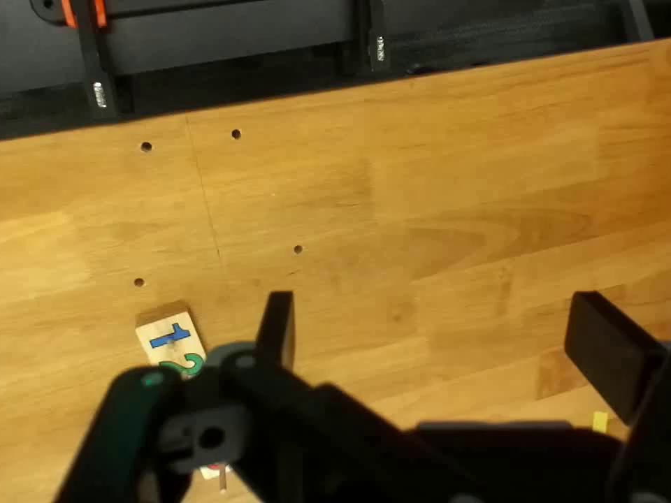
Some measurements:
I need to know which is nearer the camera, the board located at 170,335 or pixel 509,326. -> the board located at 170,335
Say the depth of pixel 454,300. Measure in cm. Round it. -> 60 cm
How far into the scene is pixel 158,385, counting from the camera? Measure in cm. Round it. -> 10 cm
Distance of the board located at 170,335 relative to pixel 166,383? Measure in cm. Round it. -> 45 cm
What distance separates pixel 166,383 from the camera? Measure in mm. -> 104 mm
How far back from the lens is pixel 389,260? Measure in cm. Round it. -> 56 cm
